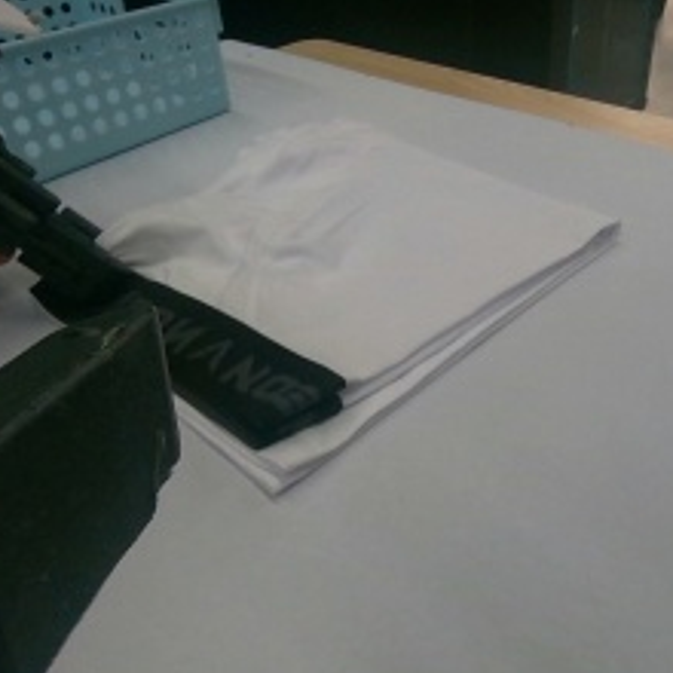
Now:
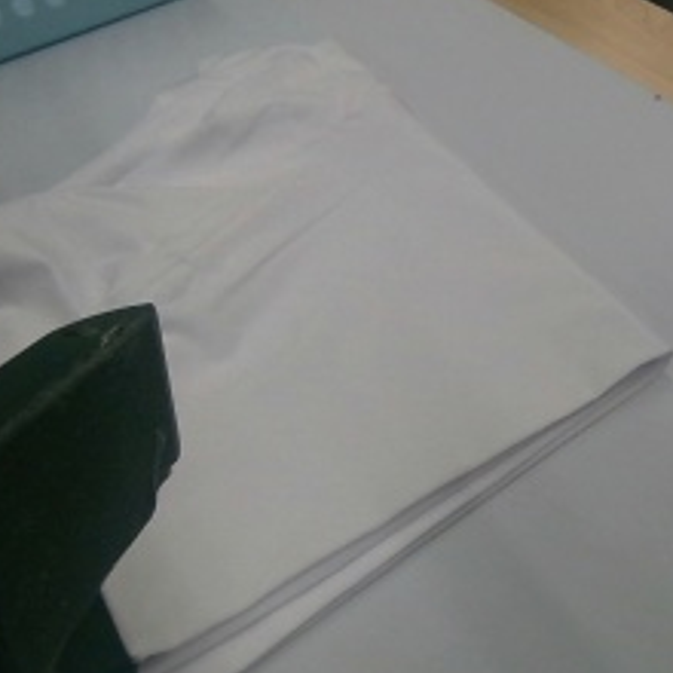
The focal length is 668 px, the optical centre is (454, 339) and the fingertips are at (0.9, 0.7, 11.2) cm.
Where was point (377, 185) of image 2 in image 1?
[404, 178]
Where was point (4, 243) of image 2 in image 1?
[175, 218]
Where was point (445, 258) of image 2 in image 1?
[461, 205]
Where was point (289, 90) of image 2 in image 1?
[327, 139]
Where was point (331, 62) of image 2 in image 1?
[348, 126]
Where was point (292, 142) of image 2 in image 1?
[339, 164]
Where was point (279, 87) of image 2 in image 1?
[320, 139]
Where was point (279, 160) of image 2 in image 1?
[336, 171]
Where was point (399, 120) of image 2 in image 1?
[406, 147]
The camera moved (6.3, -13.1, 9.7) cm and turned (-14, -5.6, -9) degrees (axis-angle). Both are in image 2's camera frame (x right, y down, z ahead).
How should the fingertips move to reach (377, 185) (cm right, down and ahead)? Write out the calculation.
In image 1: (404, 178)
Lens distortion: small
With the camera's turn undone = (404, 178) rotated by (14, 5.6, 9) degrees = (510, -10)
Disparity in y = -10 - 185 = -195 px
Pixels from centre = -10 - 339 = -349 px
Depth = (focal length · move down - pixels from centre · move ahead) / disparity = (668 · (-13.1) - (-349) · 9.7) / (-195) = (-8750.8 - (-3385.3)) / (-195) = -5365.5 / (-195) = 27.5 cm
Right of the camera = (x - centre x) · depth / focal length = (377 - 454) · 27.5 / 668 = -3.2 cm
Down from the camera = (y - centre y) · depth / focal length = (185 - 339) · 27.5 / 668 = -6.3 cm
Offset = (right, down, depth) - fingertips = (-3.2, -6.3, 27.5) - (0.9, 0.7, 11.2) = (-4.1, -7.0, 16.3) cm
Is that point where the fingertips would close? no
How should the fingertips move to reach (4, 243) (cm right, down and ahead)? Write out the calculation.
In image 1: (175, 218)
Lens distortion: small
With the camera's turn undone = (175, 218) rotated by (14, 5.6, 9) degrees = (265, 5)
Disparity in x = 265 - 4 = 261 px
Pixels from centre = 265 - 454 = -189 px
Depth = (focal length · move right - pixels from centre · move ahead) / disparity = (668 · 6.3 - (-189) · 9.7) / 261 = (4208.4 - (-1833.3)) / 261 = 6041.7 / 261 = 23.1 cm
Right of the camera ≈ -15.7 cm
Down from the camera ≈ -3.4 cm
Offset = (right, down, depth) - fingertips = (-15.7, -3.4, 23.1) - (0.9, 0.7, 11.2) = (-16.6, -4.1, 11.9) cm
Is that point where the fingertips would close? no
